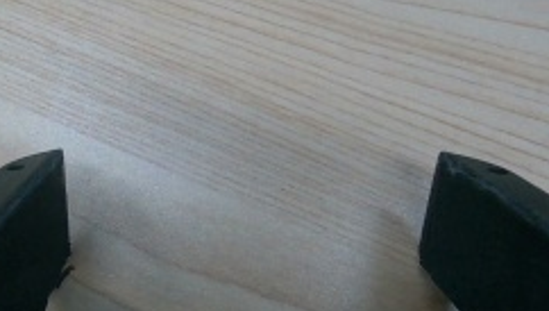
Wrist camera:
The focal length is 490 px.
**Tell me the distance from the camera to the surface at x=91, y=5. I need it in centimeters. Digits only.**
13.3

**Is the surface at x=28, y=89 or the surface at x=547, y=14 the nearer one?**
surface at x=28, y=89

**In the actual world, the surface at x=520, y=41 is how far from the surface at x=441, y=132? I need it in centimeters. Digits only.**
4.0

